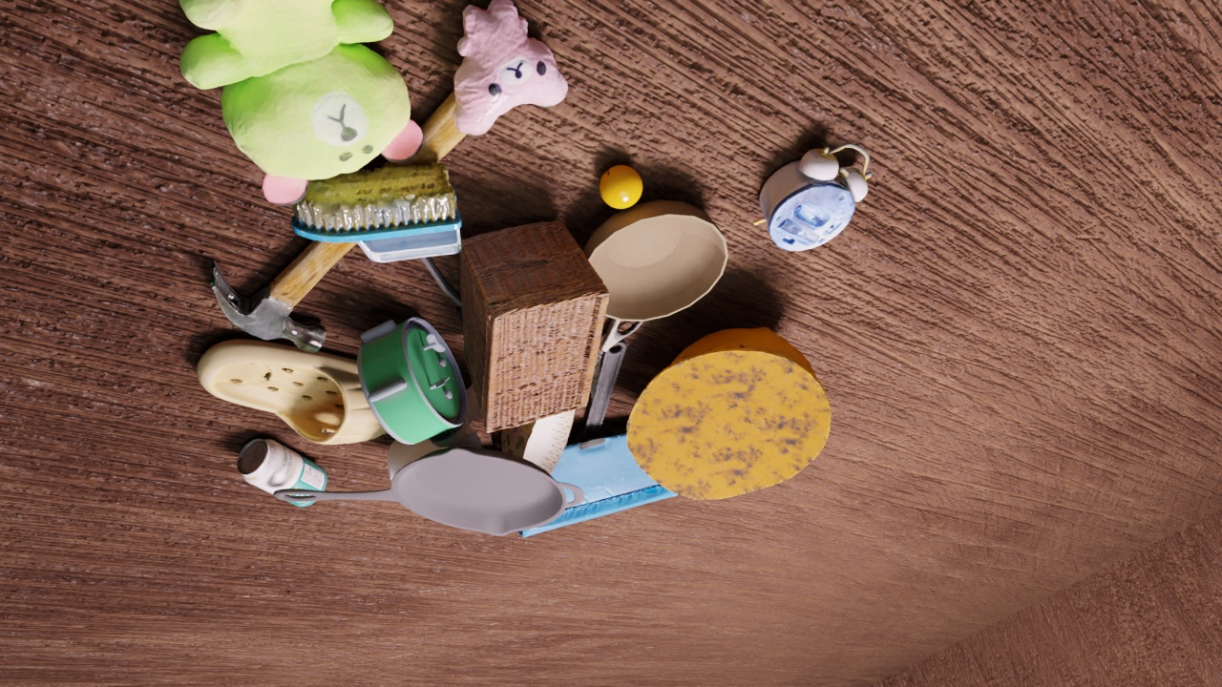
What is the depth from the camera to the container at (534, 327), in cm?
87.4
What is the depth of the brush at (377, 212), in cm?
73.4
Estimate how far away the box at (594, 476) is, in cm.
117.5
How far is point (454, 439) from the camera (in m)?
1.009
